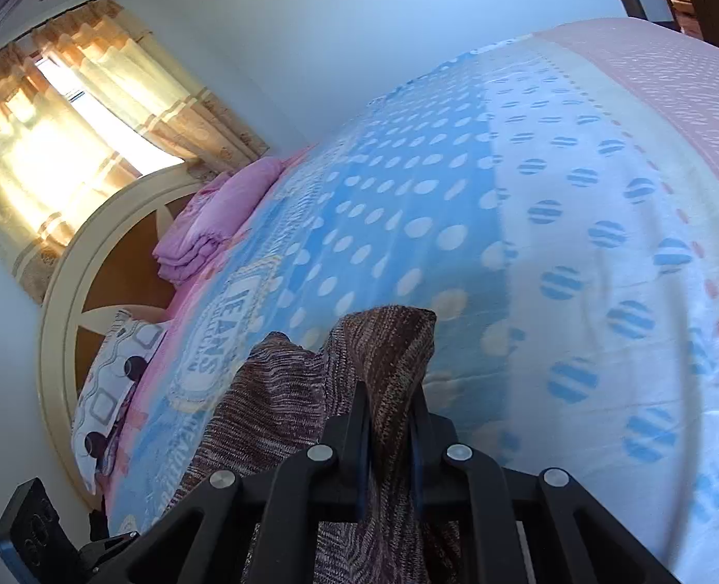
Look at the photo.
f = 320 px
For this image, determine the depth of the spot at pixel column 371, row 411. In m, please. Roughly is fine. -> 0.10 m.
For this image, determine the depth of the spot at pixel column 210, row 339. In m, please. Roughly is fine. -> 0.55 m.
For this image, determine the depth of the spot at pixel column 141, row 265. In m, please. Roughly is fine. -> 1.12 m.
